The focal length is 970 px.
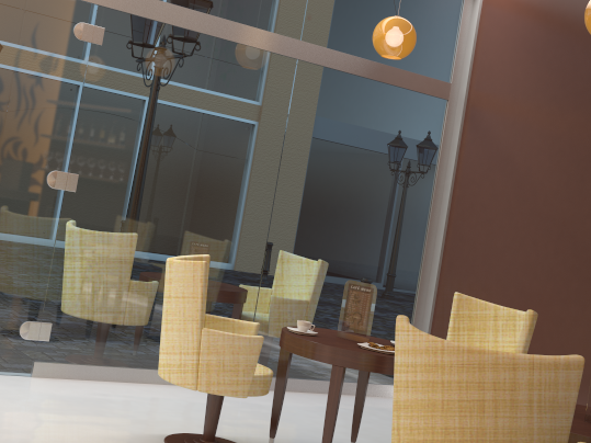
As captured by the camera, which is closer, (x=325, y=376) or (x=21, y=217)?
(x=21, y=217)

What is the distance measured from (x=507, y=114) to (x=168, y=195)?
2.83 meters

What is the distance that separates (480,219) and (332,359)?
9.98ft

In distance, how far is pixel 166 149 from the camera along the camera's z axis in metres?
6.76

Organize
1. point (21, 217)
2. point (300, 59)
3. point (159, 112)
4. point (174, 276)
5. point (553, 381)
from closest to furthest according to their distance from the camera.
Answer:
point (553, 381) → point (174, 276) → point (21, 217) → point (159, 112) → point (300, 59)

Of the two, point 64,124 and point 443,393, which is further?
point 64,124

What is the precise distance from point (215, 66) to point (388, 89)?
5.24 ft

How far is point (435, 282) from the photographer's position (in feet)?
26.7

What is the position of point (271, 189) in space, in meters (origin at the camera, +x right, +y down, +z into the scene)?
(-0.18, -0.24, 7.28)

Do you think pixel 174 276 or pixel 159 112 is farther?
pixel 159 112

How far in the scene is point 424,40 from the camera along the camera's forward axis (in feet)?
26.1

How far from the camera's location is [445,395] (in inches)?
135

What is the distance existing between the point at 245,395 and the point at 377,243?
3.02m

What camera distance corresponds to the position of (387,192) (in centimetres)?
790

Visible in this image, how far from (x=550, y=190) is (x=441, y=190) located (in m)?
1.12

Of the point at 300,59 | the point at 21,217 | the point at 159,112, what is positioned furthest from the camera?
the point at 300,59

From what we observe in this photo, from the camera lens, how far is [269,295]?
7.36 metres

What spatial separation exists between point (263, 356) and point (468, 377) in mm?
4127

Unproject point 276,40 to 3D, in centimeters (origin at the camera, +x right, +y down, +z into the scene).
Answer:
(-14, -135, 717)

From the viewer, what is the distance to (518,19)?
307 inches

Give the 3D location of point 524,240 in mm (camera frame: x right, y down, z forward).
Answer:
(1727, 140, 7453)

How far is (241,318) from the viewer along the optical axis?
724 centimetres

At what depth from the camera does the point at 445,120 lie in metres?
8.16
